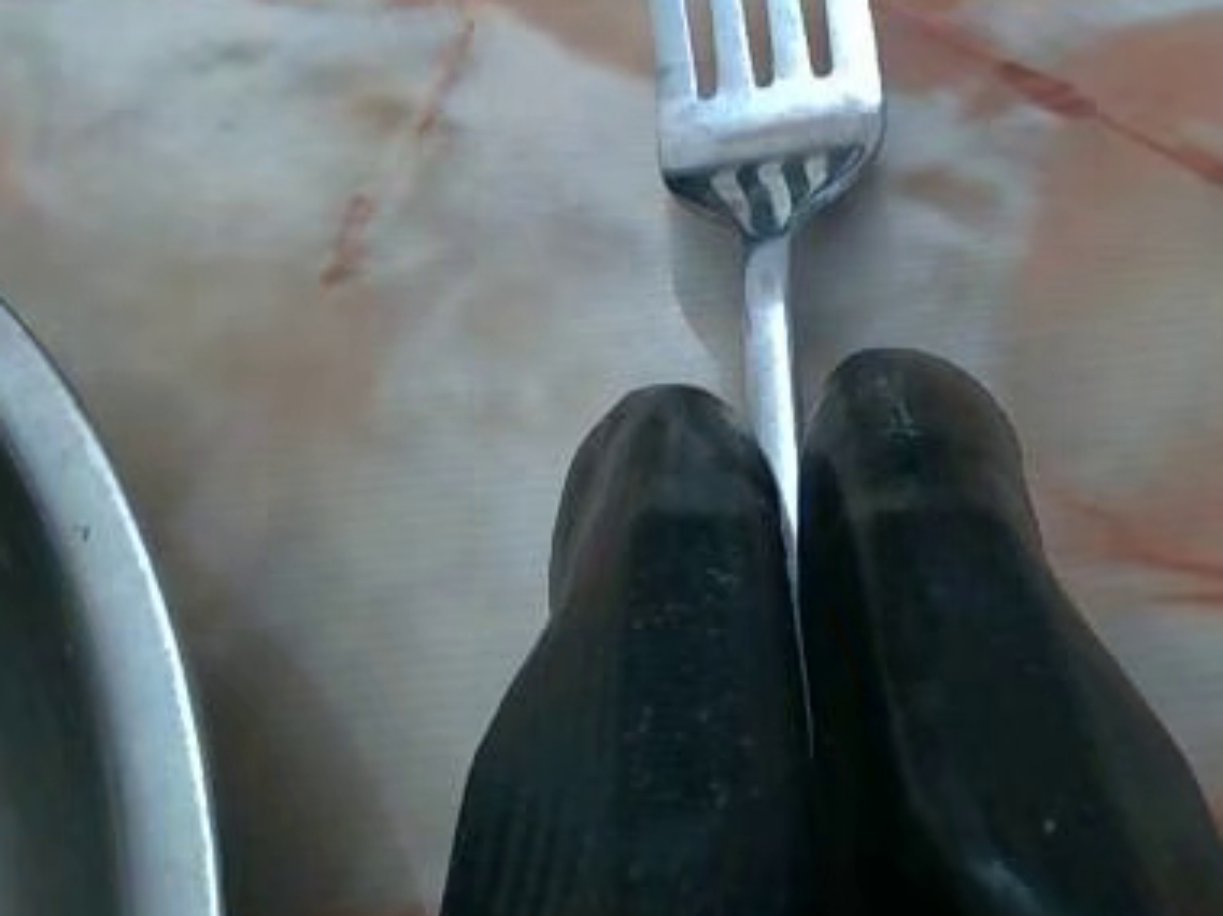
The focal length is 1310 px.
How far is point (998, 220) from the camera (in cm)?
14.0
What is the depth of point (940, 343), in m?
0.131
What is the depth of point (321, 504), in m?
0.125
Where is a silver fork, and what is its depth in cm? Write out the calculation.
Pixel: (756, 153)
Edge pixels: (659, 156), (881, 138)
Size in pixels = sqrt((881 - 659)^2 + (156 - 138)^2) = 223 px
True size: about 2.4 cm
Depth = focal length * true size / size in pixels = 1310 * 2.4 / 223 = 14.1 cm
